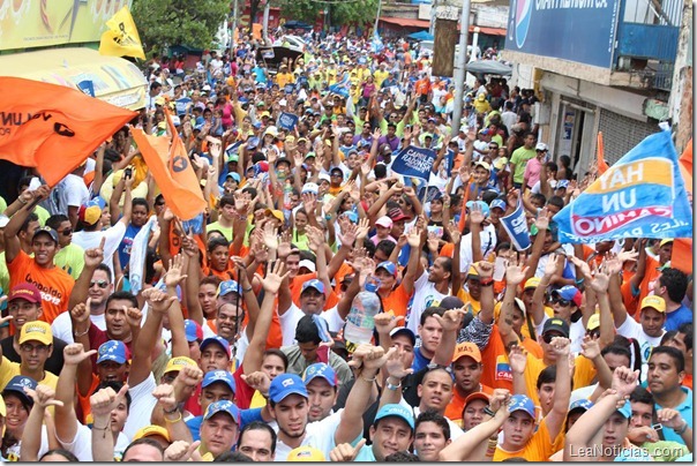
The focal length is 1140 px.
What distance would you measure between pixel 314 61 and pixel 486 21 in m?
6.88

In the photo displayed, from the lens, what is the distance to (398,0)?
79625 mm

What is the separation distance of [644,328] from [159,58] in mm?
24788

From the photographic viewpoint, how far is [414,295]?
8.53 m

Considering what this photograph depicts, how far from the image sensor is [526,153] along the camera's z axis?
52.4 feet

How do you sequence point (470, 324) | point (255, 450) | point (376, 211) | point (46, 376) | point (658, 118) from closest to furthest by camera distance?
point (255, 450)
point (46, 376)
point (470, 324)
point (376, 211)
point (658, 118)

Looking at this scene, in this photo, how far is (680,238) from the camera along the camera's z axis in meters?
7.28

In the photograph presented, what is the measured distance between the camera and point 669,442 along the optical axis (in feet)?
18.0

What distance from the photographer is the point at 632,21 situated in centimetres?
1631

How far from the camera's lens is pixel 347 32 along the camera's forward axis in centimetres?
7088

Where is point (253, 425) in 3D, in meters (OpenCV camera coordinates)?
(-0.43, 0.88, 5.20)

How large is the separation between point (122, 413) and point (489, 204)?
651 centimetres

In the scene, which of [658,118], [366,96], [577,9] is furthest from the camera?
[366,96]

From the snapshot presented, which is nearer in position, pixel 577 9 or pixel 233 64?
pixel 577 9

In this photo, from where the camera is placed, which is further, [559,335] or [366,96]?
[366,96]

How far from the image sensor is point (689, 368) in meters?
6.53

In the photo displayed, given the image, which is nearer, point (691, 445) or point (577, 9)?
point (691, 445)

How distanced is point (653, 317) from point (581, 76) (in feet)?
31.2

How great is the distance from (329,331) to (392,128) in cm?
1119

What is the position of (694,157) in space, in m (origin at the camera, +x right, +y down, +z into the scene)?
(2.14, -0.47, 7.05)

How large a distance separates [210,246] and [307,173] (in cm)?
436

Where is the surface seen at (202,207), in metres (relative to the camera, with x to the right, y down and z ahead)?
(-1.09, -0.19, 8.53)

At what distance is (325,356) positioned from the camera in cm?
686
